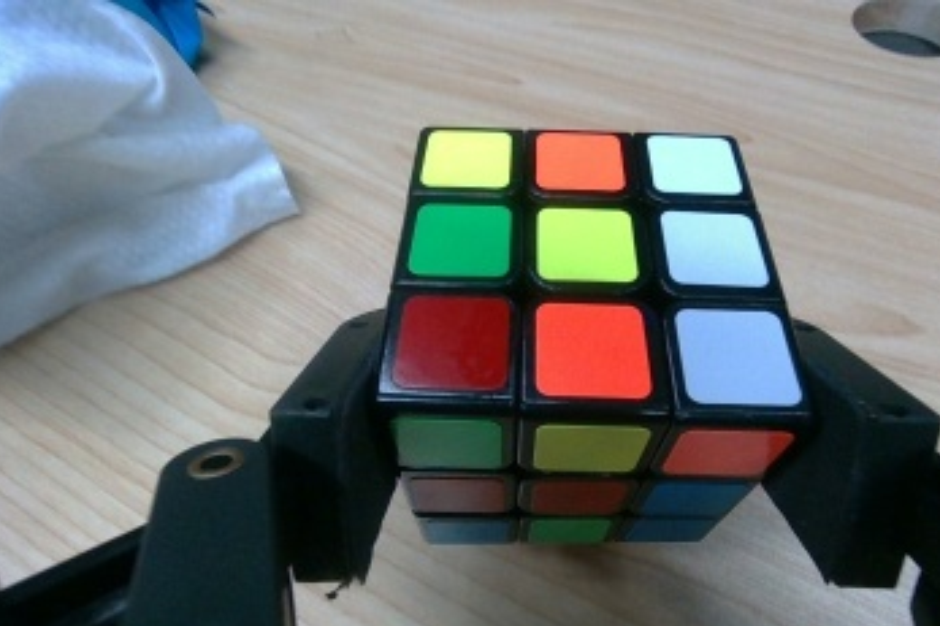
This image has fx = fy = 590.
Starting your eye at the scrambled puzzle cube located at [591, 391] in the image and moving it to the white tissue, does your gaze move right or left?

left

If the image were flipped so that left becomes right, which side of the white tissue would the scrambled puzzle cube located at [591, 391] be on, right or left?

left

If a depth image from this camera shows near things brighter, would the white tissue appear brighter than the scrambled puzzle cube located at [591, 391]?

no

